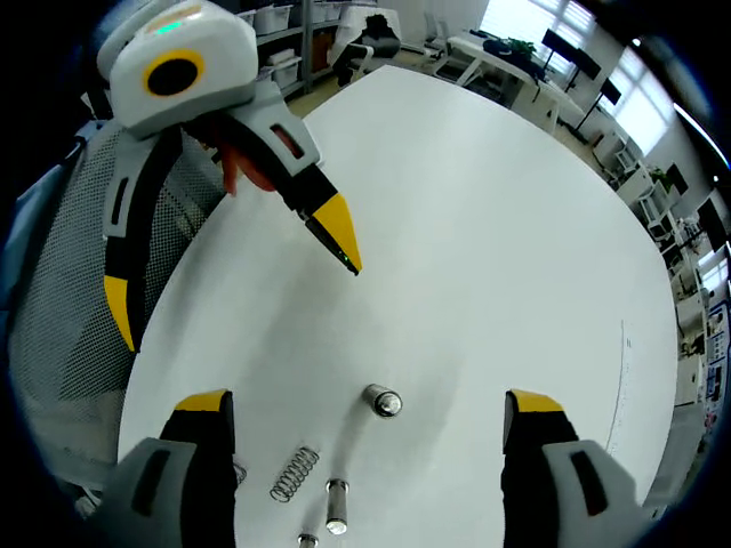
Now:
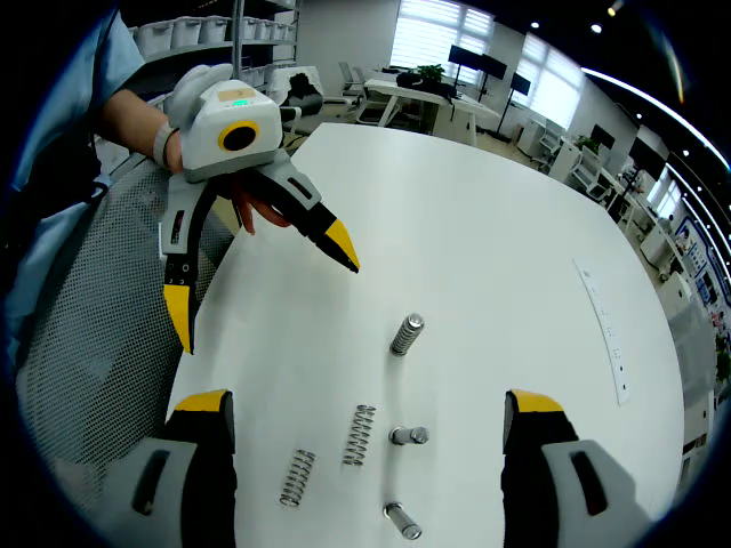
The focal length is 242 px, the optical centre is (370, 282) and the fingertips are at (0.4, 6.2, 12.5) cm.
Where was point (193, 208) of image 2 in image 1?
[138, 175]
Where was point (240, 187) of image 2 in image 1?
[218, 134]
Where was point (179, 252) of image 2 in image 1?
[118, 235]
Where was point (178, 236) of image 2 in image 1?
[119, 214]
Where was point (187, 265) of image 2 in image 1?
[128, 252]
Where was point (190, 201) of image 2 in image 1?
[136, 165]
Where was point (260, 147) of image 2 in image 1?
[211, 86]
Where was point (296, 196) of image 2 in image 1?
[278, 153]
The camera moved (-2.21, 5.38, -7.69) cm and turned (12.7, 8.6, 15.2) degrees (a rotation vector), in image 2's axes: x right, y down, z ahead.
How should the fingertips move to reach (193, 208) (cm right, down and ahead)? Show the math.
Match in image 1: (138, 175)
Lens distortion: too large to triangulate
Estimated depth ~ 13.8 cm
Right of the camera ~ -13.1 cm
Down from the camera ~ -5.5 cm
Offset = (right, down, depth) - fingertips = (-13.1, -5.5, 13.8) - (0.4, 6.2, 12.5) = (-13.5, -11.7, 1.3) cm
Between the fingers? no
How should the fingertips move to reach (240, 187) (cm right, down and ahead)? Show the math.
Match in image 1: (218, 134)
Lens distortion: too large to triangulate
Estimated depth ~ 19.2 cm
Right of the camera ~ -12.3 cm
Down from the camera ~ -9.0 cm
Offset = (right, down, depth) - fingertips = (-12.3, -9.0, 19.2) - (0.4, 6.2, 12.5) = (-12.7, -15.2, 6.7) cm
Between the fingers? no
